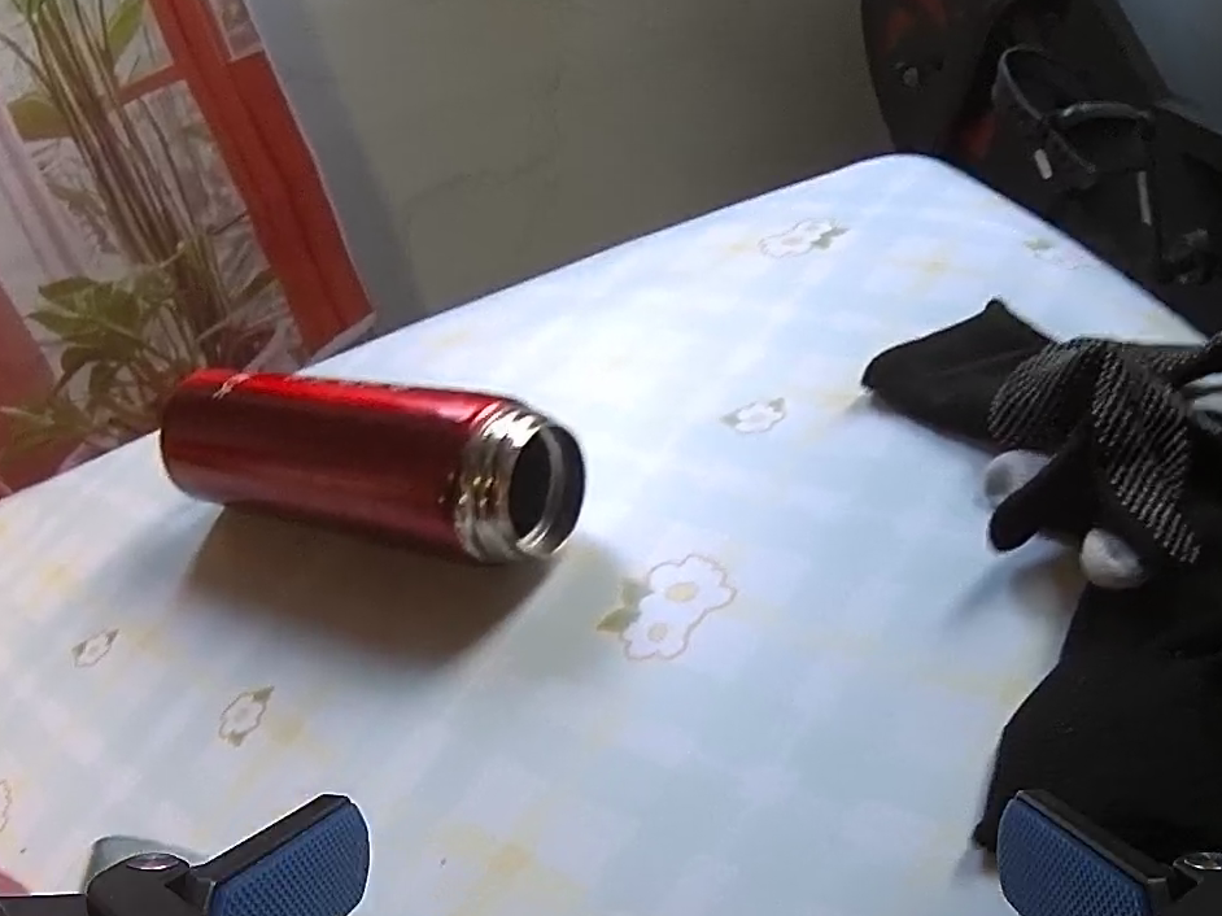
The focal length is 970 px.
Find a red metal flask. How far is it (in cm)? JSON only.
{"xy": [450, 471], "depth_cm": 31.0}
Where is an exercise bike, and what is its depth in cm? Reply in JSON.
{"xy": [1012, 68], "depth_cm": 66.8}
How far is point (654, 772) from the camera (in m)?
0.28
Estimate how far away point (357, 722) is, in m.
0.31
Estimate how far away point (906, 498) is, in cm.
32.8
